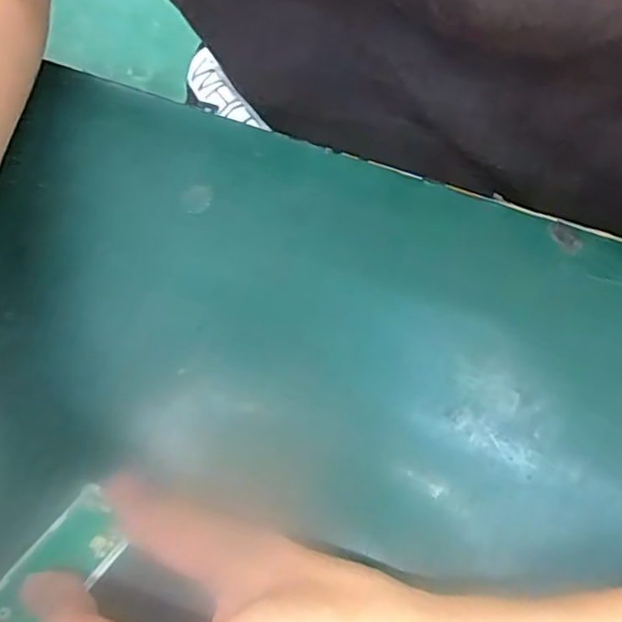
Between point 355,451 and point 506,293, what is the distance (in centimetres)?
8.7

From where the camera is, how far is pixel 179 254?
0.900 ft

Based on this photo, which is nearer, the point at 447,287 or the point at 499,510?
the point at 499,510

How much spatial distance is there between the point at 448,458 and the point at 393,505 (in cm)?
2.6

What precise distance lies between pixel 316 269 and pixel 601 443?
0.128 m

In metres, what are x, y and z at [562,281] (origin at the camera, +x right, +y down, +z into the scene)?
(0.102, -0.012, 0.260)

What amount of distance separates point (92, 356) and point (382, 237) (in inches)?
4.90

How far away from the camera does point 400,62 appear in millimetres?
305

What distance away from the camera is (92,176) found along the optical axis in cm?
28.7

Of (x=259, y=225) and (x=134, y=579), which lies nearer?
(x=134, y=579)

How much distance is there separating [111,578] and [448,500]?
0.117 meters

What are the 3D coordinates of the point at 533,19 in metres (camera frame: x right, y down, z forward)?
(0.082, -0.108, 0.230)

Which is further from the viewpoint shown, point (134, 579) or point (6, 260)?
point (6, 260)

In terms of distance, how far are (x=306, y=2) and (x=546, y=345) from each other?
0.598ft

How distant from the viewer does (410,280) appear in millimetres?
265

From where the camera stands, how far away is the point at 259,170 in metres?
0.282

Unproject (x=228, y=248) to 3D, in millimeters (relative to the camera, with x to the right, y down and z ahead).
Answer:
(-34, -26, 273)

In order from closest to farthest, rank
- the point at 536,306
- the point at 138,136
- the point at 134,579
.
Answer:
the point at 134,579
the point at 536,306
the point at 138,136

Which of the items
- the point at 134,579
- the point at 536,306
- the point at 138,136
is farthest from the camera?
the point at 138,136

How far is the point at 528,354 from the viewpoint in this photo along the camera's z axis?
252mm

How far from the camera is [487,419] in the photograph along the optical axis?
9.62 inches

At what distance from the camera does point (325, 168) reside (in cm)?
28.2

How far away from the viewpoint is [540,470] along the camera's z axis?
23.8 centimetres
